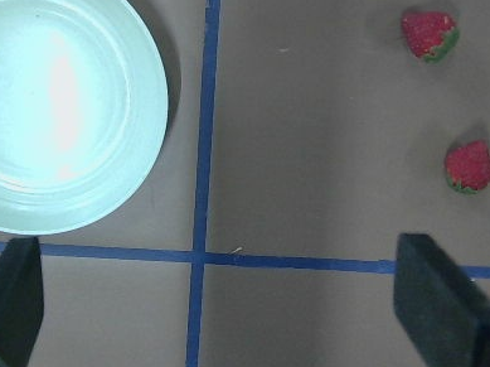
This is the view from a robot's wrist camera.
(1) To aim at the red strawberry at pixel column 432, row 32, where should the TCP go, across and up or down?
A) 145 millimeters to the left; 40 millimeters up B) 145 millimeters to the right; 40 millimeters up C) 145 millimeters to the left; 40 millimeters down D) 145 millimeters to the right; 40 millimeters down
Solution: B
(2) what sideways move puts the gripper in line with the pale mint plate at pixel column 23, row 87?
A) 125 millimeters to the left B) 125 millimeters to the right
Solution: A
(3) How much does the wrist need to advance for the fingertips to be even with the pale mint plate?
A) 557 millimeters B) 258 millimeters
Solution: B
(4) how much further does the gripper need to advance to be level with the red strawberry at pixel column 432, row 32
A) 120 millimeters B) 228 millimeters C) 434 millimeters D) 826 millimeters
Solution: B
